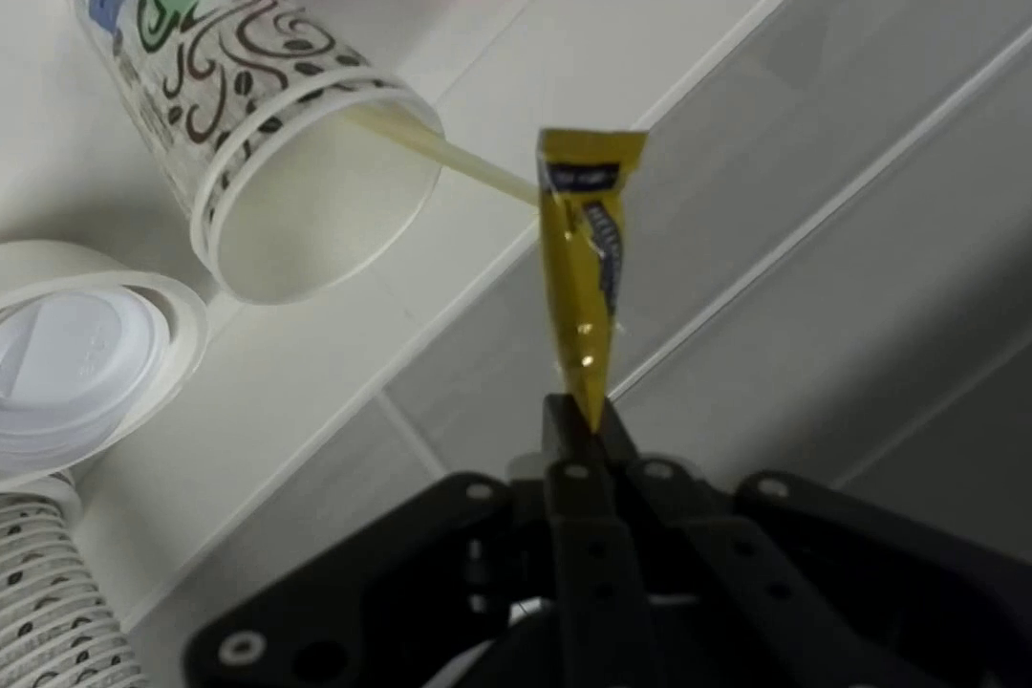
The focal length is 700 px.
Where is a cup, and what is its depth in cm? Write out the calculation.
Pixel: (300, 189)
Opposite edges: (159, 164), (366, 61)
Span in pixels = √((366 − 159)² + (164 − 61)²) = 231 px
Actual span ≈ 7.1 cm
Depth = focal length × actual span / span in pixels = 700 × 7.1 / 231 = 21.5 cm
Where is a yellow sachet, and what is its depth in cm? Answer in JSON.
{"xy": [585, 159], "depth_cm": 13.9}
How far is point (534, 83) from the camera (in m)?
0.407
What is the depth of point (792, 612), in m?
0.084
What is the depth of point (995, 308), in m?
0.362
